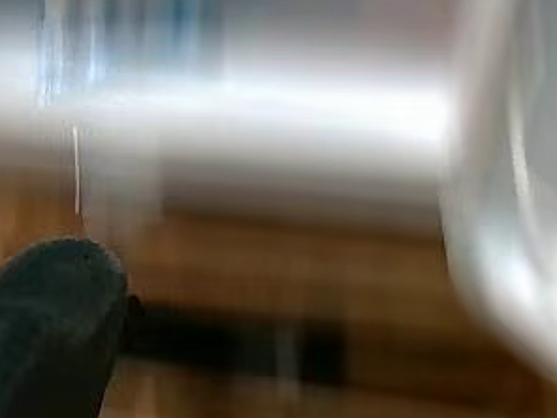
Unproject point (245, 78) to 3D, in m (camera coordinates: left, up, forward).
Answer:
(0.019, 0.076, 0.444)

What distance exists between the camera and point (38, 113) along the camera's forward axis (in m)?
0.414

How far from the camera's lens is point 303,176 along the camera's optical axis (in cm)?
40.9

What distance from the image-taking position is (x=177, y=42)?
464 mm

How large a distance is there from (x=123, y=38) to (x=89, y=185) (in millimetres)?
93

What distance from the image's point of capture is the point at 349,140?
40.0cm

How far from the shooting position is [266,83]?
442 millimetres

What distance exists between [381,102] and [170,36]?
134mm

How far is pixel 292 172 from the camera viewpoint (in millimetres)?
409

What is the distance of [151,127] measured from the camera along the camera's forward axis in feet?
1.331

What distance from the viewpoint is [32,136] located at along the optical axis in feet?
1.382

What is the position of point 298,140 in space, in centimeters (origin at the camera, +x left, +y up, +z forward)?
(-1.1, 3.6, 40.1)

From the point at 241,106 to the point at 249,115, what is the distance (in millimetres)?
10

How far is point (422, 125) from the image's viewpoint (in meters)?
0.408

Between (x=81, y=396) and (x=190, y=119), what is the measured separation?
330 mm

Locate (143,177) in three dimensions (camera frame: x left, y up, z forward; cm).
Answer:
(7.3, 1.7, 42.2)
